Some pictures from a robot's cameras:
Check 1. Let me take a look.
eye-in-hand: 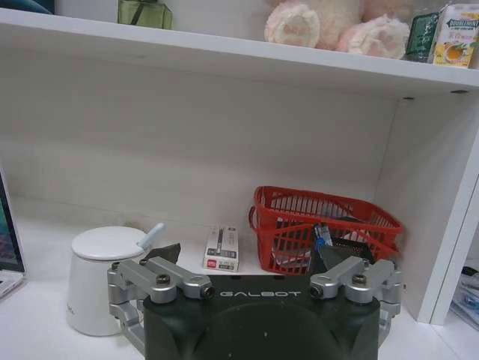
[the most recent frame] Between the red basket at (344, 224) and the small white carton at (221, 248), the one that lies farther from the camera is the small white carton.
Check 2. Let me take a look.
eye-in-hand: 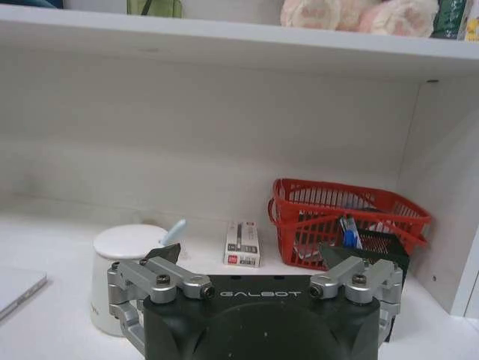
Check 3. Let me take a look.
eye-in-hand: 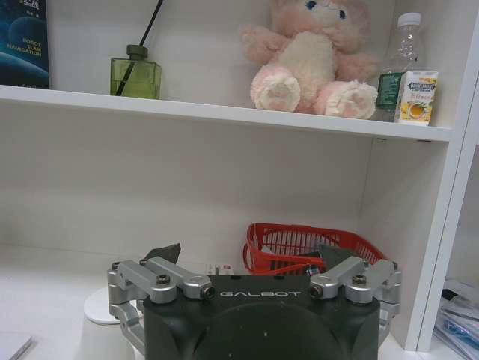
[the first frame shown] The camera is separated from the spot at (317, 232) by 0.40 m.
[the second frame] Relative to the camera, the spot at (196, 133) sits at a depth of 0.61 m.
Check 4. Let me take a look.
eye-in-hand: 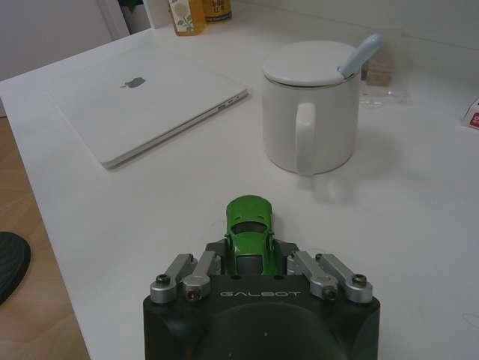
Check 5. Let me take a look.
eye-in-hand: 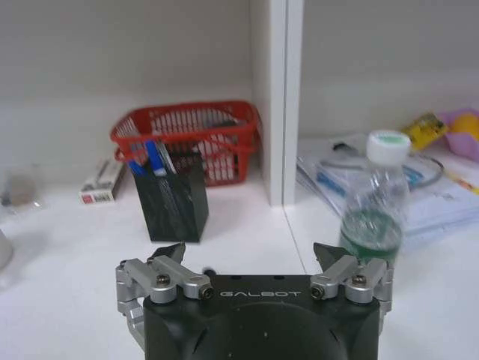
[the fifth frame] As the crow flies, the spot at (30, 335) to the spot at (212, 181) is 0.32 m.
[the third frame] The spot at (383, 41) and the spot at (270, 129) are 0.29 m apart.
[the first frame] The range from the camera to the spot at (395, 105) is 0.58 m.
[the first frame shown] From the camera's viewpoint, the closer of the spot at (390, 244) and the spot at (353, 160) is the spot at (390, 244).
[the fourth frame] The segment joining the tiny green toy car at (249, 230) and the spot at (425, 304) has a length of 0.12 m.
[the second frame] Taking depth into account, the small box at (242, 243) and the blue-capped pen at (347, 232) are 0.22 m apart.
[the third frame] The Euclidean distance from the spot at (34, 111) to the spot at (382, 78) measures 0.70 m.
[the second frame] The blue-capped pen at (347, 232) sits 0.32 m from the camera.
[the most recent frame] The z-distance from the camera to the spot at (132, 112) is 0.57 m.
